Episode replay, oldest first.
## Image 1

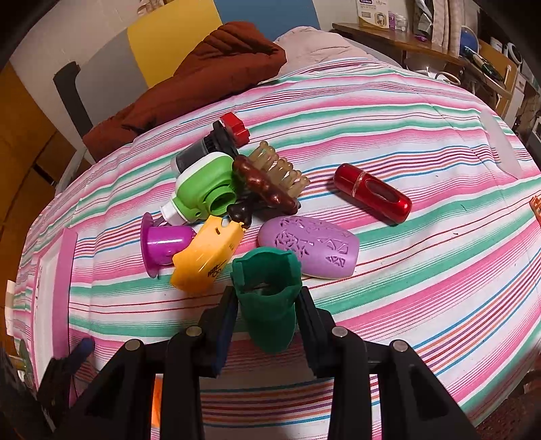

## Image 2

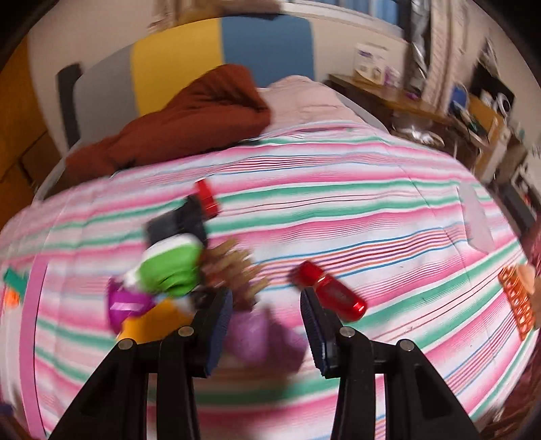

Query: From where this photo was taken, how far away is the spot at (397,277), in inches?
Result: 7.3
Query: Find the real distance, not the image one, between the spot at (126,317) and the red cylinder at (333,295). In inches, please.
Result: 6.9
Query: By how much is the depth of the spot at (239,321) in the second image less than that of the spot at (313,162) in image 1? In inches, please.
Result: 1.9
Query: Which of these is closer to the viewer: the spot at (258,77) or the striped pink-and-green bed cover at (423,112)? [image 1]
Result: striped pink-and-green bed cover at (423,112)
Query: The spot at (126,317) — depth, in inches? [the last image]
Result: 5.4
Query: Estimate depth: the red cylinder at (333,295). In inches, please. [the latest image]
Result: 6.4
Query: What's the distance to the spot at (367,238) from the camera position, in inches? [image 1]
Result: 6.1
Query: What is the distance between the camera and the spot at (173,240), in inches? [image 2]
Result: 6.4
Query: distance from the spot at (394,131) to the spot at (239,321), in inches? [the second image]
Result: 37.1
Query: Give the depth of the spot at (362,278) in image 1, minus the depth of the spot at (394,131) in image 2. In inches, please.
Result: -21.6
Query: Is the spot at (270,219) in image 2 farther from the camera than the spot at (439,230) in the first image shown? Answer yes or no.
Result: Yes
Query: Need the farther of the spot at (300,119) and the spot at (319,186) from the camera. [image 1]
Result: spot at (300,119)
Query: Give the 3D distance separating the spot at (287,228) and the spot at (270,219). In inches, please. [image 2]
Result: 0.9
